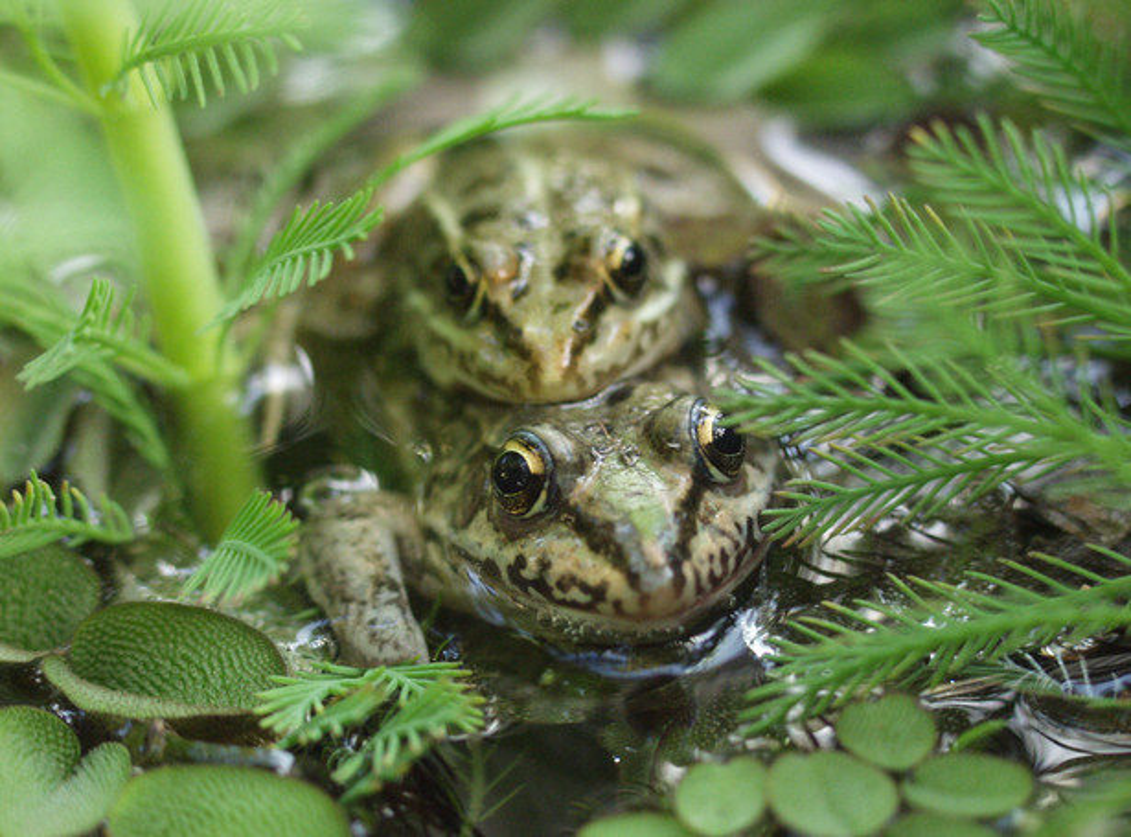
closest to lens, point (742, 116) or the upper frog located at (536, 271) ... the upper frog located at (536, 271)
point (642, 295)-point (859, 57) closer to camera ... point (642, 295)
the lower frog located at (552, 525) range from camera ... 10.0 centimetres
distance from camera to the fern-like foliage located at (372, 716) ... 9.5 centimetres
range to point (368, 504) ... 11.3 centimetres
